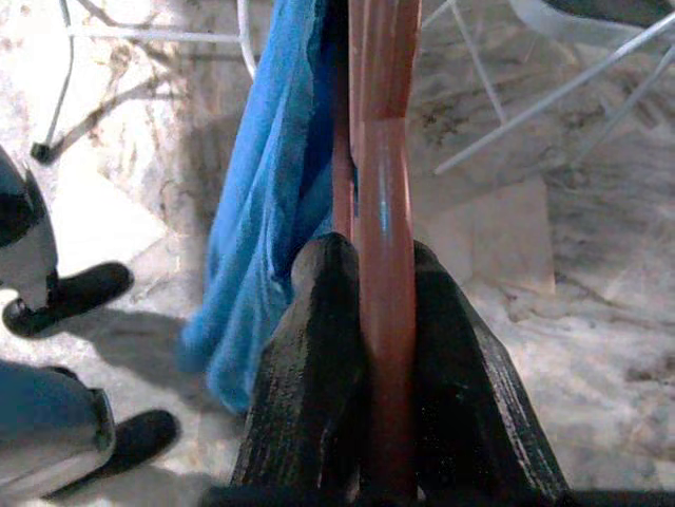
1. I need to know if the spot at (493, 295) is closer than 600 millimeters to the camera. (yes/no)
No
2. Looking at this photo, what's the depth of the spot at (168, 390) (millimetres)?
It's 696 millimeters away.
3. Which sits closer to the camera, the spot at (547, 223) or the spot at (108, 180), in this frame?
Closer: the spot at (108, 180)
4. In terms of distance from the camera, by what margin does the spot at (114, 208) exceed the spot at (421, 313) (millimetres)?
Something like 736 millimeters.
5. From the spot at (421, 313), how far is the spot at (547, 223) (millimetres)?
The distance is about 1076 millimeters.
6. please estimate depth for the spot at (59, 129)
(in millimetres)
Estimated at 840 millimeters.
